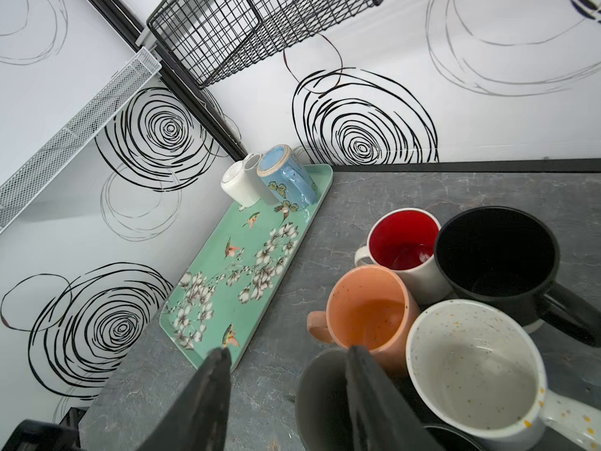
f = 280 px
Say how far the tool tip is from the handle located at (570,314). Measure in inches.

About 9.1 in straight-line.

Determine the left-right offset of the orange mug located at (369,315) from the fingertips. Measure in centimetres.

10.6 cm right, roughly.

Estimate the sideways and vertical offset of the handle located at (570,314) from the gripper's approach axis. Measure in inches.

It's 8.1 in right and 2.8 in down in the gripper's frame.

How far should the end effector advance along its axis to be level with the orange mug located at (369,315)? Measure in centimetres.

That'd be 18.7 cm.

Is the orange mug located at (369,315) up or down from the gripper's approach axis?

Move down.

